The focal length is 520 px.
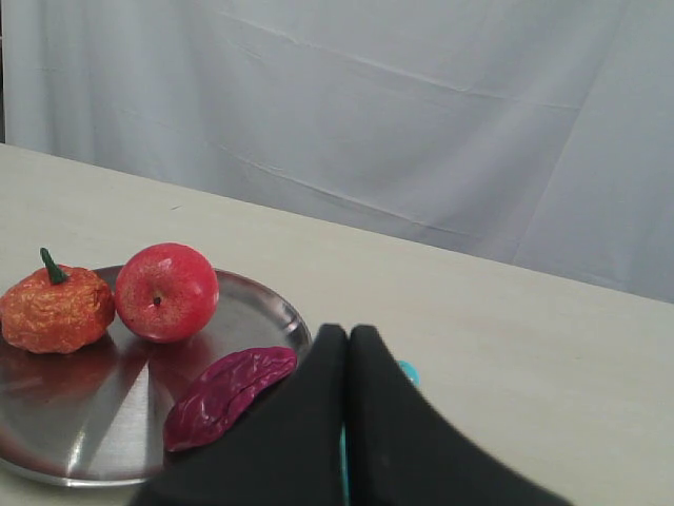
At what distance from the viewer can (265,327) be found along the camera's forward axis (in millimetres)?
472

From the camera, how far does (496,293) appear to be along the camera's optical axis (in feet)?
1.969

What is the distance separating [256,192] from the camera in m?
1.130

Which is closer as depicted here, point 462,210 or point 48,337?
point 48,337

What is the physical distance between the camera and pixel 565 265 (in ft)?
3.333

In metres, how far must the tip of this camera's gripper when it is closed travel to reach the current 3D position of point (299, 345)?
0.333

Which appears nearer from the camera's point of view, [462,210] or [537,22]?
[537,22]

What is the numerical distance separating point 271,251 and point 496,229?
578 millimetres

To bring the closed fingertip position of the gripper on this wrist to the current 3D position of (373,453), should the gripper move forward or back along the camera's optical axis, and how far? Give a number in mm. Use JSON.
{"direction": "back", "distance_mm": 52}

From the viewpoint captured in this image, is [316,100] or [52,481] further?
[316,100]

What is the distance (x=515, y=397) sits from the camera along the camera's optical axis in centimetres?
44.2

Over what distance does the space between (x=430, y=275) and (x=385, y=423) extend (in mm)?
553

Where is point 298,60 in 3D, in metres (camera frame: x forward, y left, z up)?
(1.007, 0.073, 0.334)

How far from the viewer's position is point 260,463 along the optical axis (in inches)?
2.40

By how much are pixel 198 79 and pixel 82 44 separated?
0.228 meters

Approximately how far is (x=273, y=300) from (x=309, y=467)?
44.1 cm

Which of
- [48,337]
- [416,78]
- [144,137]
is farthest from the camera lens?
[144,137]

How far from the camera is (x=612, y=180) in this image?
929mm

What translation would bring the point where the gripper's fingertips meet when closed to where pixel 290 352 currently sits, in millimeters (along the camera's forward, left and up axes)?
(302, 39, -63)

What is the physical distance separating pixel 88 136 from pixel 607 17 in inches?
39.79

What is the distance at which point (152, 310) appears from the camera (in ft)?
1.335

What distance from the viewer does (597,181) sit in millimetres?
937

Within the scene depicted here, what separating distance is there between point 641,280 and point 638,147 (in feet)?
0.859

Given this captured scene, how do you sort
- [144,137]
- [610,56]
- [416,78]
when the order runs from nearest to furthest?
[610,56], [416,78], [144,137]

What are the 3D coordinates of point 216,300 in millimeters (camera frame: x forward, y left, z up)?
(440, 101, -57)

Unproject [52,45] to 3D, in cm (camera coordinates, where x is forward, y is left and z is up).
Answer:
(102.4, 55.5, 36.6)

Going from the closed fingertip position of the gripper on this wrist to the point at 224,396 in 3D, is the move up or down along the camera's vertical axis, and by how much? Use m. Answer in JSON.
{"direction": "down", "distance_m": 0.081}
